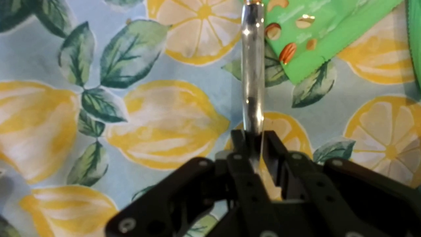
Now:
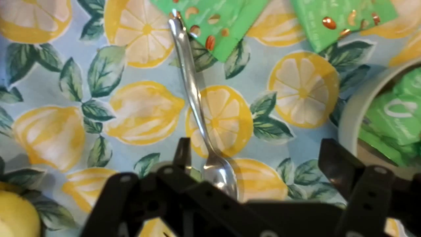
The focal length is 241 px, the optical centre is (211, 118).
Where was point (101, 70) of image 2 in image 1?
[125, 51]
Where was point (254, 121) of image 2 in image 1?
hidden
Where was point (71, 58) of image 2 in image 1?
[86, 22]
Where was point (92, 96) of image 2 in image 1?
[101, 83]
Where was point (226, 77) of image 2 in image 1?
[293, 105]
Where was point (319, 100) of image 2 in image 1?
[407, 166]
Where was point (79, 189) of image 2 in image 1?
[45, 212]
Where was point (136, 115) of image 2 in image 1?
[156, 125]
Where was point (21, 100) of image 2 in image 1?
out of view
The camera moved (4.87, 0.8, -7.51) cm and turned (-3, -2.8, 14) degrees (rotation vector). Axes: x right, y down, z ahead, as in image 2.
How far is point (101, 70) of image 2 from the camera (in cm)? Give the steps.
In image 1: (125, 51)
Lens distortion: small
With the camera's turn undone = (125, 51) rotated by (3, 2.8, -14) degrees = (122, 60)
Disparity in x = 122 - 101 = 21 px
Pixels from centre = 122 - 211 = -89 px
Depth = (focal length * move right - pixels from centre * move ahead) / disparity = (241 * 4.87 - (-89) * (-7.51)) / 21 = (1173.67 - 668.39) / 21 = 505.28 / 21 = 24.1 cm
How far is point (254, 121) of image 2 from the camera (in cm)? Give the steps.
In image 1: hidden, so can't triangulate
Estimated depth ~ 25.8 cm
